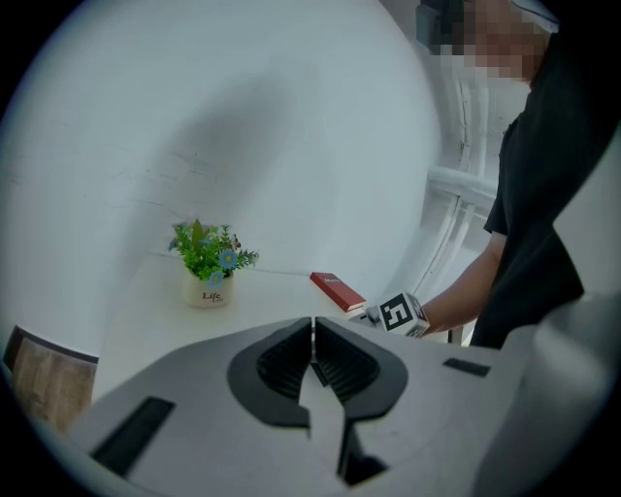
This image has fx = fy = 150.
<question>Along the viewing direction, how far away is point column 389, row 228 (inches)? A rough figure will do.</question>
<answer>42 in</answer>
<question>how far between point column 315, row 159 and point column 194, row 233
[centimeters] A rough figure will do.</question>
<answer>47 cm</answer>
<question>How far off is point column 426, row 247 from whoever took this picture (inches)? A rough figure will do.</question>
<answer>58 in</answer>
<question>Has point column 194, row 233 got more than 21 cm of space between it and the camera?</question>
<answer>Yes</answer>
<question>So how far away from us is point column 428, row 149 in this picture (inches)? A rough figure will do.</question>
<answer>40 in</answer>
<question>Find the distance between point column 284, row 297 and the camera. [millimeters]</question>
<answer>474 mm</answer>
